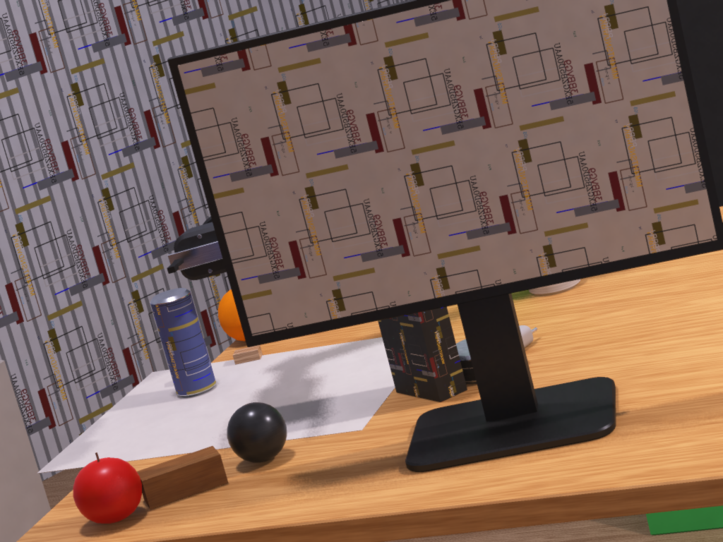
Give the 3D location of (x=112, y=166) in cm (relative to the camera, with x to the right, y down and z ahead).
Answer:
(-69.2, -29.0, 505.0)

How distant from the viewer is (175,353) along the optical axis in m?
2.316

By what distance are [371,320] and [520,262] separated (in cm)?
17.0

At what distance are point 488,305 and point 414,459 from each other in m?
0.177

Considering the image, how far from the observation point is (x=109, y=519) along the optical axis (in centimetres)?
192.5

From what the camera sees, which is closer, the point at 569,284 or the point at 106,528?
the point at 106,528

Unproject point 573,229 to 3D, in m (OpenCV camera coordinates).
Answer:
(0.216, -0.042, 1.850)

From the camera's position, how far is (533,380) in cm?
205.3

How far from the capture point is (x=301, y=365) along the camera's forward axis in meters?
2.348

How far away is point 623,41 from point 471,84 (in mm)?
156

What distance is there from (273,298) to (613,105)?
16.07 inches

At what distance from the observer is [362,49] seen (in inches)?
71.97

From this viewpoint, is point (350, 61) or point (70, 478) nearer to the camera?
point (350, 61)

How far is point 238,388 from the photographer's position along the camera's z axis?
231.7 centimetres

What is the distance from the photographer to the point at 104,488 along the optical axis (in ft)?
6.269

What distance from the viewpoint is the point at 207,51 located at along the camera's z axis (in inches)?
72.84

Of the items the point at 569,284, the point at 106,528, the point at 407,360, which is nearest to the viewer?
the point at 106,528
